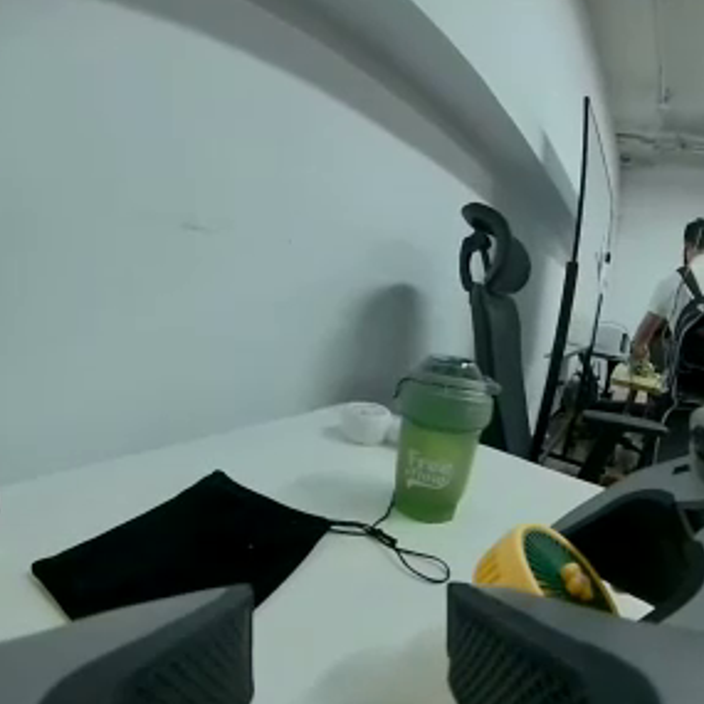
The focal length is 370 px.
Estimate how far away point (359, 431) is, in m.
0.507
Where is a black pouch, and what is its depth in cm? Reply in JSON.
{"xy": [218, 534], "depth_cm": 28.7}
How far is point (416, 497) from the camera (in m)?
0.342
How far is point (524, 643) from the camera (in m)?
0.063
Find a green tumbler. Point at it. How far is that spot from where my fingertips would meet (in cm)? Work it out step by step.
Where the fingertips would meet: at (377, 578), depth ≈ 11.0 cm
Green tumbler: at (443, 398), depth ≈ 30.6 cm
Ahead = object depth − fingertip depth = 30.6 − 11.0 = 19.6 cm
Right of the fingertips ≈ 6.8 cm
Down from the fingertips ≈ -6.0 cm
Distance = √(ahead² + right² + down²) = √(19.6² + 6.8² + (-6.0)²) = 21.6 cm
